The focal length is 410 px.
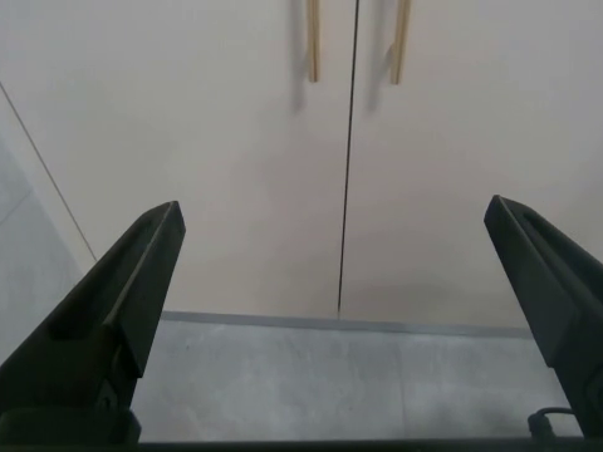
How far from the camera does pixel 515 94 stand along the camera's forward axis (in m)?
0.418

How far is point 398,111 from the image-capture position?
1.438 feet

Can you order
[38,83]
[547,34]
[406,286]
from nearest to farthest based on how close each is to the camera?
[547,34], [38,83], [406,286]

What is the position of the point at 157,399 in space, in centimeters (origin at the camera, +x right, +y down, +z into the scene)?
(-25.0, 30.2, 70.1)

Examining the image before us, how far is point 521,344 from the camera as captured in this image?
786 millimetres

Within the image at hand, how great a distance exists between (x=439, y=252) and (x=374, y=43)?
12.31 inches

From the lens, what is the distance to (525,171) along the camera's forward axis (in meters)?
0.480

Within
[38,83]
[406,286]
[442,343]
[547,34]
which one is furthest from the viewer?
[442,343]

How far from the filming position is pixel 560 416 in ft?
2.231

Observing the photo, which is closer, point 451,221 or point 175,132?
point 175,132

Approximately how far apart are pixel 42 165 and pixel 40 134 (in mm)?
46

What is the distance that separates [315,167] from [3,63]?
350 mm

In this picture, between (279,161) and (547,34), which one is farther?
(279,161)

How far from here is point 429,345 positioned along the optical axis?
2.560ft

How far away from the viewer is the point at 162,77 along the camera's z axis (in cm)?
42.7

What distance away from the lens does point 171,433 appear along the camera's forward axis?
0.664 meters

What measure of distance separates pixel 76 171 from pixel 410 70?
16.39 inches

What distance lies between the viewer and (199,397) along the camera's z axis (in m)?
0.706

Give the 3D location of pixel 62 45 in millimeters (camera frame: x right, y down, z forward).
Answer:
(-241, -181, 409)

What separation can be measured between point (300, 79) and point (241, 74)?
6.1cm

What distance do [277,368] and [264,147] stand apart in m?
0.443

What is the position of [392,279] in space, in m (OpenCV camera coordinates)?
(0.140, 0.082, 0.627)

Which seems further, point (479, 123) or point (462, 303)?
point (462, 303)
